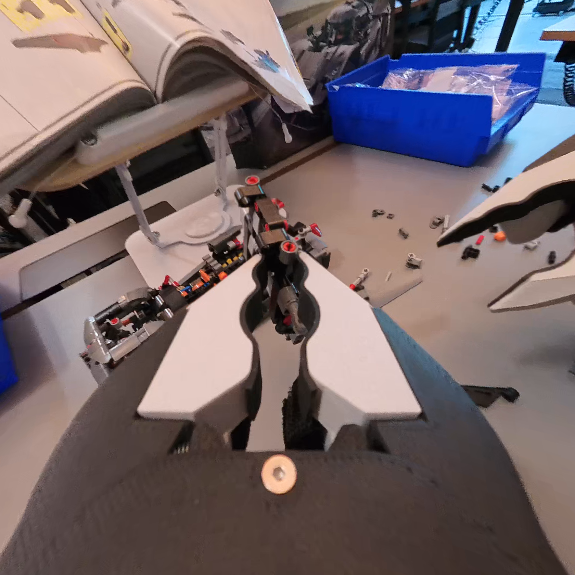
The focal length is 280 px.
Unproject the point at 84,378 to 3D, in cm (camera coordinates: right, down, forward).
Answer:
(-21.1, 9.4, 28.3)

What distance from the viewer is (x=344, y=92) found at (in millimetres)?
488

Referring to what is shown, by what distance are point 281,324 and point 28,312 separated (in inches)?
15.70

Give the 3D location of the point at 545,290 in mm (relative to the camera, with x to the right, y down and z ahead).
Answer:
(138, 1, 151)

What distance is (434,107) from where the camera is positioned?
410mm

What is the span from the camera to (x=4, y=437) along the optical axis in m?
0.25

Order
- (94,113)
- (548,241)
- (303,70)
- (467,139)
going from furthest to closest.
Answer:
(303,70) → (467,139) → (548,241) → (94,113)

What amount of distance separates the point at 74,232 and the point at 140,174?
79.5 centimetres

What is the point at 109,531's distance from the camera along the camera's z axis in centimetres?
4.3

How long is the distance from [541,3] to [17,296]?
6.92 metres

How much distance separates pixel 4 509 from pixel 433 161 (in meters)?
0.66

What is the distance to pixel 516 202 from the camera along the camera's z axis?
175 millimetres

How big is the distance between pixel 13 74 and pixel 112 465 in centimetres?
29.8

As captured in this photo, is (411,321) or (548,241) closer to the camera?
(411,321)

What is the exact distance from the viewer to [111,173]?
40.78 inches

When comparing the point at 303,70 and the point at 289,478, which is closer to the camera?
the point at 289,478

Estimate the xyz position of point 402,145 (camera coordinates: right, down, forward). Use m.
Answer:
(0.201, -0.251, 0.485)

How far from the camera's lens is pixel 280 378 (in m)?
0.26

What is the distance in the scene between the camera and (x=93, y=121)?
226 mm

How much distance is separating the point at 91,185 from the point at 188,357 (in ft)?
4.69

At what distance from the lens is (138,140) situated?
0.26 metres

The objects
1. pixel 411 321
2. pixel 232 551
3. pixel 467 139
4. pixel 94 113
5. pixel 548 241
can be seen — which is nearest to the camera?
pixel 232 551
